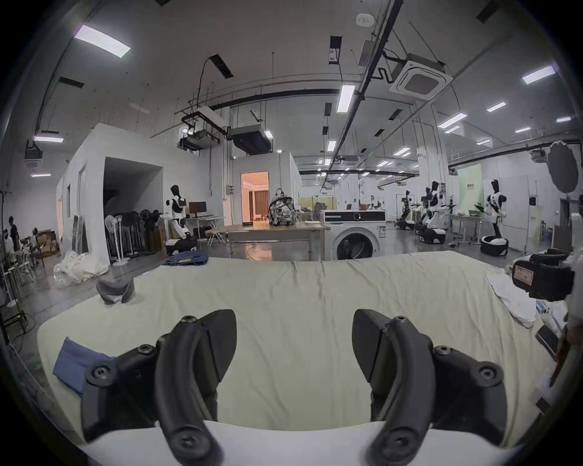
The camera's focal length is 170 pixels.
Which of pixel (226, 375) and pixel (307, 201) is at the greater distance from the camera?
a) pixel (226, 375) b) pixel (307, 201)
b) pixel (307, 201)

Which of pixel (238, 183) and pixel (424, 329) is at the greater distance from the camera?
a) pixel (424, 329) b) pixel (238, 183)
b) pixel (238, 183)

Which of pixel (376, 131) and pixel (368, 110) is at the greater distance from the camera?
a) pixel (376, 131) b) pixel (368, 110)
a) pixel (376, 131)

camera to pixel (196, 191) distance pls
a) 5.34 m b) 9.17 m c) 27.02 m d) 15.74 m
a) 5.34 m

What is the true 3D distance from pixel (424, 329) to pixel (238, 183)?
a) 65.75 m b) 31.19 m c) 14.79 m d) 7.02 m
d) 7.02 m

